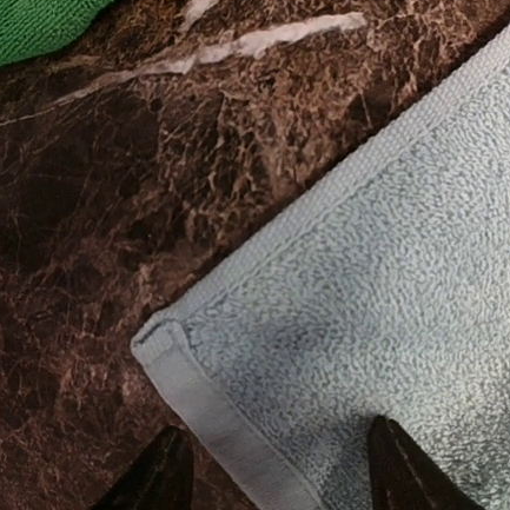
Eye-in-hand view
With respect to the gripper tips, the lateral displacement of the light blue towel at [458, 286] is 4 cm right.
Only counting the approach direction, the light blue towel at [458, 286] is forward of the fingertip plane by 1 cm.
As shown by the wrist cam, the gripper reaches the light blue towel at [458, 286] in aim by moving up.
